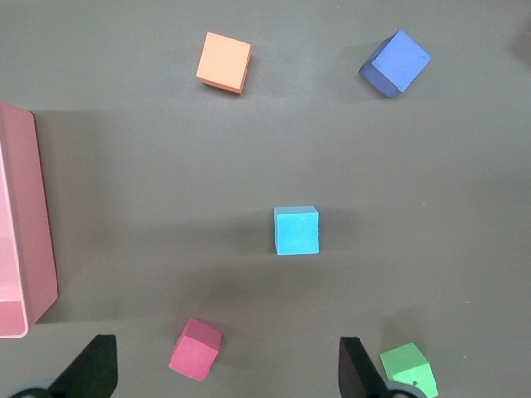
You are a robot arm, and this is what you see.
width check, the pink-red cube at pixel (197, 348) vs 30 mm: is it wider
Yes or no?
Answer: yes
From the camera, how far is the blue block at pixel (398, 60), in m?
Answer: It's about 0.497 m away.
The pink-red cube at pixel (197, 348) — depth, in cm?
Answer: Around 56.4 cm.
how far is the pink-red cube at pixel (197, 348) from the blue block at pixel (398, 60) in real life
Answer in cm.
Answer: Straight line: 49.6 cm.
